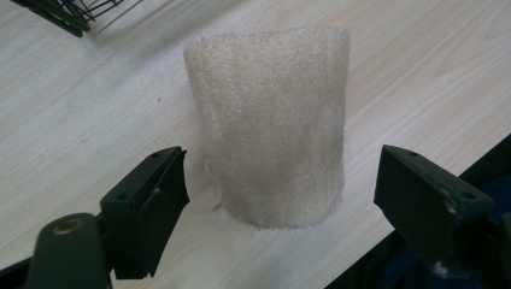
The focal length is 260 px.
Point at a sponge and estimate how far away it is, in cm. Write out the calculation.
Location: (271, 121)
Edges: (266, 31), (266, 228)
Size in the image = 228 - 31 = 197 px
True size ~ 7.1 cm
Depth = focal length * true size / size in the image = 260 * 7.1 / 197 = 9.4 cm
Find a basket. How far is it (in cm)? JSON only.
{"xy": [65, 16], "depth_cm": 10.0}
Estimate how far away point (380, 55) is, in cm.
15.6
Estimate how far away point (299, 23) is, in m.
0.145
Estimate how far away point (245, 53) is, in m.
0.082
